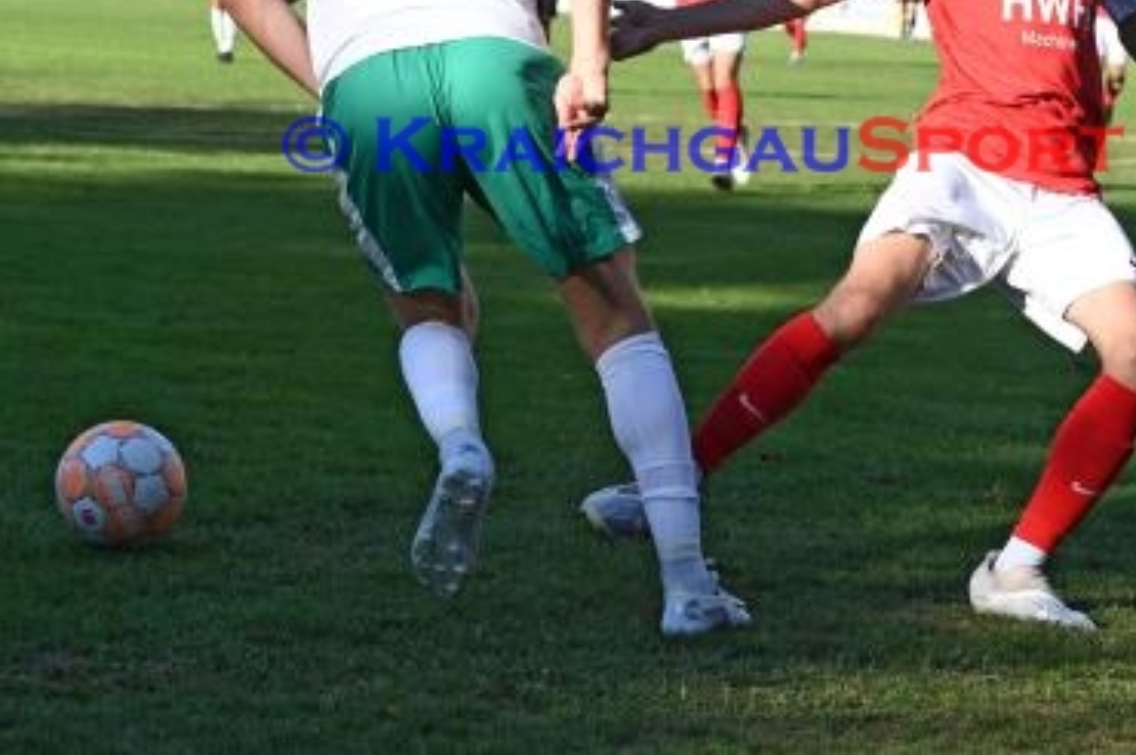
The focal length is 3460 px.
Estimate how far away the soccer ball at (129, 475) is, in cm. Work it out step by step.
Edges: (53, 483), (187, 483)
True size ~ 29.9 cm
Apparent size = 187 - 53 = 134 px
Depth = focal length * true size / apparent size = 3460 * 29.9 / 134 = 772.0 cm
